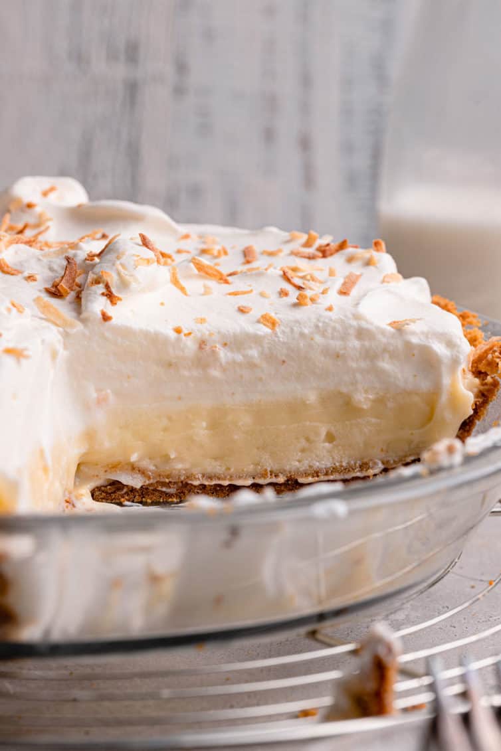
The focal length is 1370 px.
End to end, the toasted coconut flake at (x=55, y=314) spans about 12 mm.
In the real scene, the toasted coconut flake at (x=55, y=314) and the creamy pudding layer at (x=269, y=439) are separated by 65 mm, point to point.
